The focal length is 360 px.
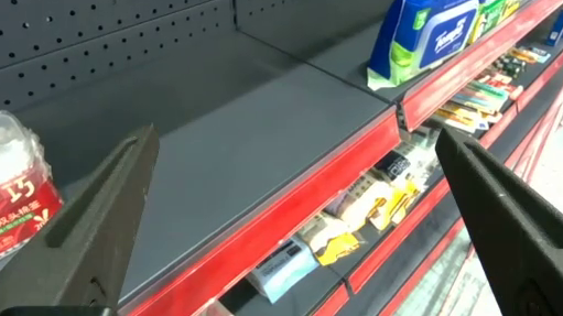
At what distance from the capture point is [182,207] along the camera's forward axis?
0.322m

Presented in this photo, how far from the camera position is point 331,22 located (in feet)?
2.021

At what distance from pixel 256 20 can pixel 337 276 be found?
0.514 meters

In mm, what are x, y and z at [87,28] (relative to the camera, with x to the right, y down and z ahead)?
(-245, -164, 451)

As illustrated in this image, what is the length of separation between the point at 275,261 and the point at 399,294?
58.8 centimetres

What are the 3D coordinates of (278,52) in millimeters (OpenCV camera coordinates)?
(-6, -157, 540)

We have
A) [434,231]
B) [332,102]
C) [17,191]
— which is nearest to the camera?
[17,191]

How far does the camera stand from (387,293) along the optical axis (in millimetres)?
1103

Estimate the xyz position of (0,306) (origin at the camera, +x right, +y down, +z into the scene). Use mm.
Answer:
(-52, 28, 66)

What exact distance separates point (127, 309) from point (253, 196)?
5.24 inches

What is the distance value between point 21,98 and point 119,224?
1.454 feet

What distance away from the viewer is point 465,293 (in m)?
1.235

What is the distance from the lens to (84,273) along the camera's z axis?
3.08 inches

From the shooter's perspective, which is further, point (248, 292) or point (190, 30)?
point (248, 292)

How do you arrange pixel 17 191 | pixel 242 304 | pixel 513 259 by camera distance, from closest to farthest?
pixel 513 259, pixel 17 191, pixel 242 304

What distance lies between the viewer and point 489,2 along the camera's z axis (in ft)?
1.810

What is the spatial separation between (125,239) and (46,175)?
9.44 inches

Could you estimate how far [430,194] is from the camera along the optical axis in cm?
88.2

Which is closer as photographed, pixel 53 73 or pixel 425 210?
pixel 53 73

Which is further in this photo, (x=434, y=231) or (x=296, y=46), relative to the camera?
(x=434, y=231)

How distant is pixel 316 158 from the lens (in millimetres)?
366

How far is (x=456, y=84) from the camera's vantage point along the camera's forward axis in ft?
1.705
